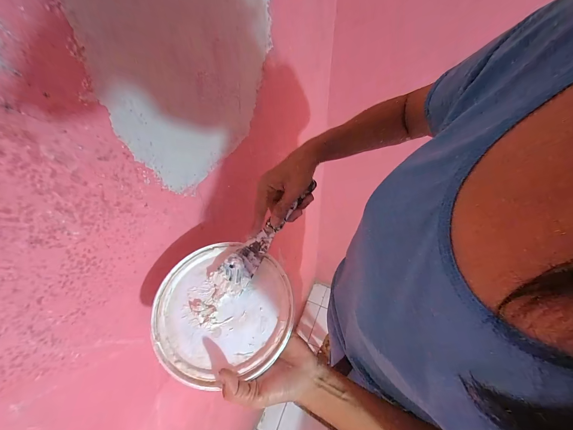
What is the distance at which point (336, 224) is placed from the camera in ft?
5.757

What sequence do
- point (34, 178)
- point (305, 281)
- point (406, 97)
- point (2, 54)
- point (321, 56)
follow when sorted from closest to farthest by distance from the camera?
1. point (2, 54)
2. point (34, 178)
3. point (406, 97)
4. point (321, 56)
5. point (305, 281)

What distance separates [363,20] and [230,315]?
36.22 inches

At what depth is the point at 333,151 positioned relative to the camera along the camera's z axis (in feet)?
1.293

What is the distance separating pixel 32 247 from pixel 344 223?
1647 millimetres

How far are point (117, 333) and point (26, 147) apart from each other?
0.271 metres

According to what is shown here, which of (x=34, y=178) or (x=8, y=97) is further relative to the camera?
(x=34, y=178)

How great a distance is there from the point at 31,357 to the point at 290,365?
0.278 metres

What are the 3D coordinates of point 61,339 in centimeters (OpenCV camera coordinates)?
(-25.7, 14.2, 27.6)

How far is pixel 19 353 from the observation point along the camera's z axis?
24.4 cm

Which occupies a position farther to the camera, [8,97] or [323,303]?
[323,303]

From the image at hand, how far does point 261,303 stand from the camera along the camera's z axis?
12.86 inches

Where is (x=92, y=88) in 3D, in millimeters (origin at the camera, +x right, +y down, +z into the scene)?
(-184, -119, 229)

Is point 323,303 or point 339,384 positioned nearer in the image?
point 339,384

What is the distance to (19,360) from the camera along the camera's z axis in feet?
0.807

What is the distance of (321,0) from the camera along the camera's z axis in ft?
1.953

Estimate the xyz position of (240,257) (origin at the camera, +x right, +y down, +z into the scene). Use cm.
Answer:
(-6.5, 6.1, 34.4)

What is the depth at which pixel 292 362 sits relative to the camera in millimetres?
291

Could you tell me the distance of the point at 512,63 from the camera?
207 millimetres

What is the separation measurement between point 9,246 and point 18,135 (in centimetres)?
9.7

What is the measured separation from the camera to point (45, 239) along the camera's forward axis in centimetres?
23.5

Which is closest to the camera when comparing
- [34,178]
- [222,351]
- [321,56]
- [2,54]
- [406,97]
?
[2,54]

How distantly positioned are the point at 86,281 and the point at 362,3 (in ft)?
3.031
